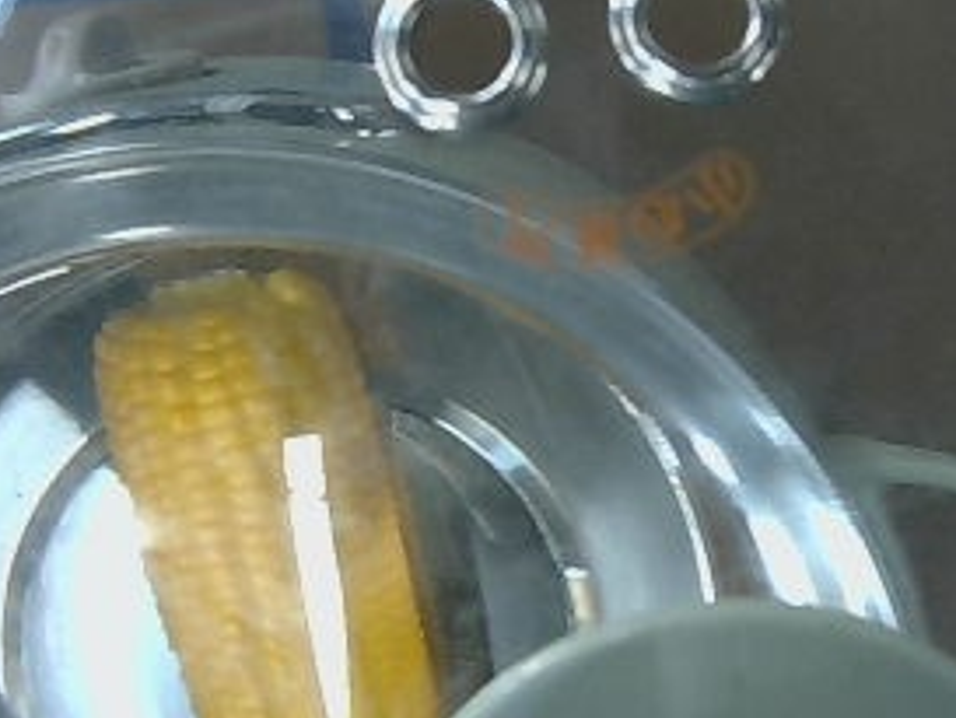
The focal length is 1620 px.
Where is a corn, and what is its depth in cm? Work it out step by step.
Location: (236, 408)
Edges: (185, 673), (418, 598)
Size in pixels = √((418 - 185)² + (673 - 598)²) = 245 px
Real size ≈ 4.0 cm
Distance from the camera = focal length × real size / size in pixels = 1620 × 4.0 / 245 = 26.4 cm
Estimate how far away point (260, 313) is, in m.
0.24
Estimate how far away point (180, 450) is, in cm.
23.9
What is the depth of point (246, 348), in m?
0.24
